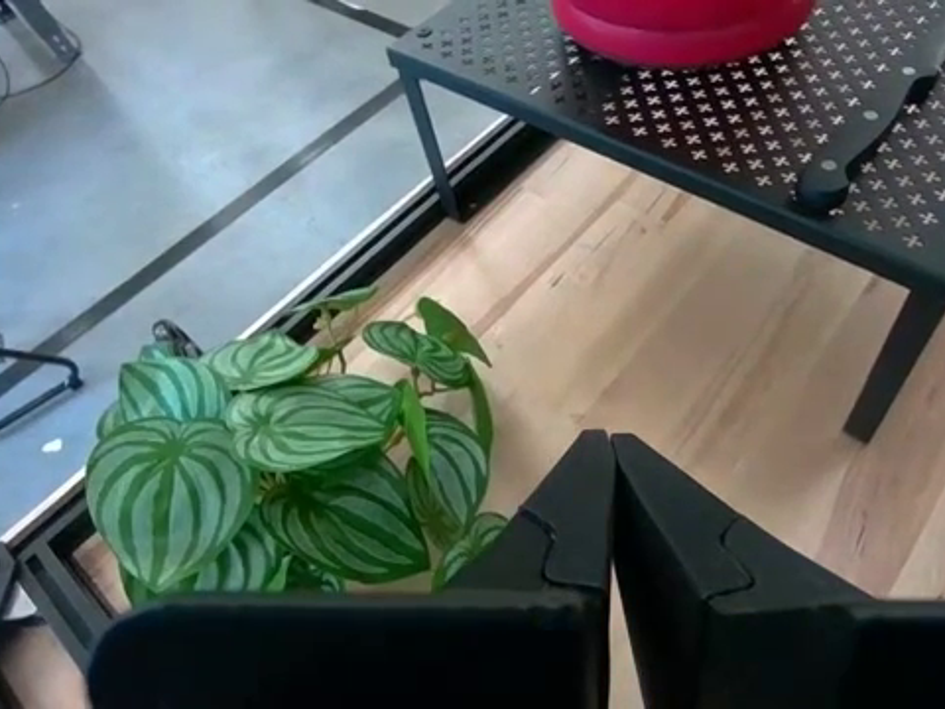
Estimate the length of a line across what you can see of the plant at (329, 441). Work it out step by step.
Real size ≈ 18.2 cm
Endpoints: (91, 454), (494, 433)
Size in the image = √((494 - 91)² + (454 - 433)²) = 404 px
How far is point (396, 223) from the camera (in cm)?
45.9
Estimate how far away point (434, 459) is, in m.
0.28
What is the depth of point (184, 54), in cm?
237.1
